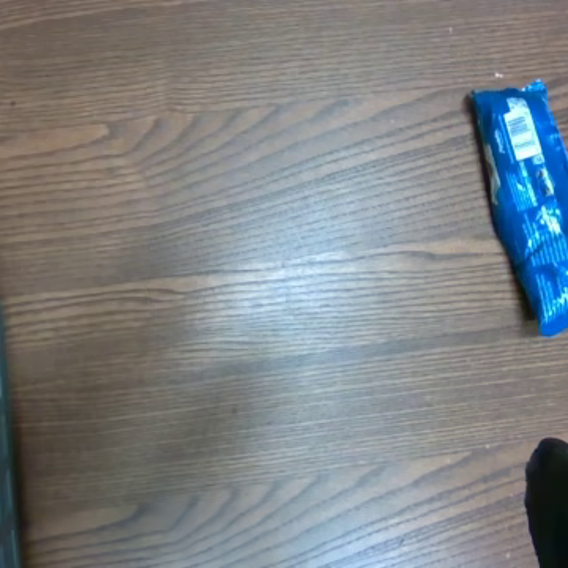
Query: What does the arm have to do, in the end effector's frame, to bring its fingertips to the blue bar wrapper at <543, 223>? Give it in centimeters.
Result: right by 22, down by 5, forward by 29
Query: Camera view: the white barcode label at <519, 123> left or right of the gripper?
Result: right
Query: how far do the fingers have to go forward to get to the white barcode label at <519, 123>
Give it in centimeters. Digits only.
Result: 33
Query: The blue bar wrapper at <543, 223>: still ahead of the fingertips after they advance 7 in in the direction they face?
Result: Yes
